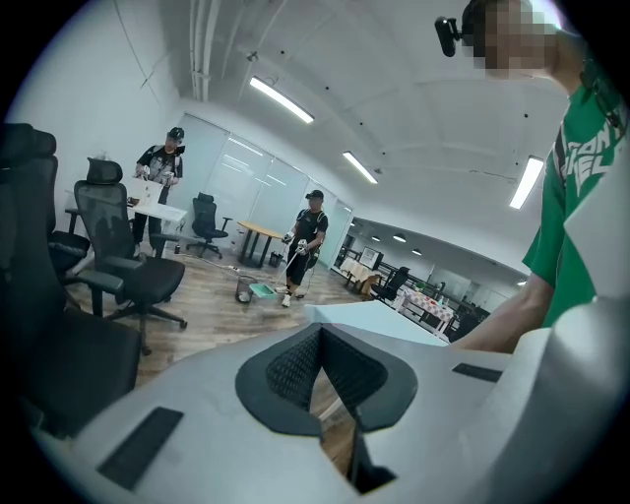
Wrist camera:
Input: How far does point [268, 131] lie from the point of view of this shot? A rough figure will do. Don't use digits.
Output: two hundred seventy centimetres
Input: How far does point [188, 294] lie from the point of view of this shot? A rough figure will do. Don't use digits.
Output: one hundred twenty-two centimetres
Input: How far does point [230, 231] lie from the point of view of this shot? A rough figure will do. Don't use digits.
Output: two hundred ninety-one centimetres
